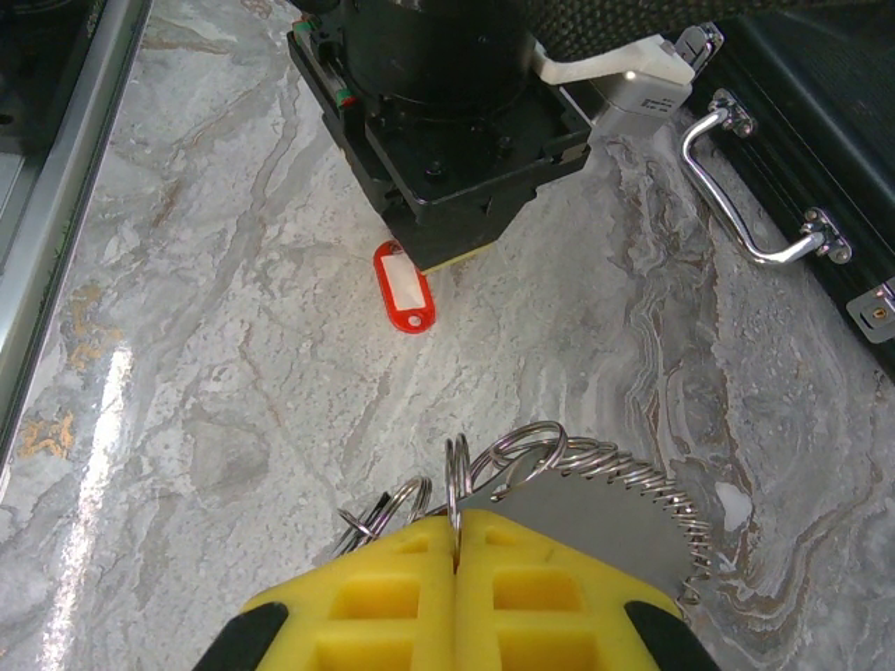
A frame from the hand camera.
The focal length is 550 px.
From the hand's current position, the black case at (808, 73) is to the right.
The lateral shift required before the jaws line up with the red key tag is 2 centimeters to the left.
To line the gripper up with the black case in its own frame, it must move 8 centimeters up.
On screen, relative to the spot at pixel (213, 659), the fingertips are higher.
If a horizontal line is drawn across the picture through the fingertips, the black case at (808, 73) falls above it.
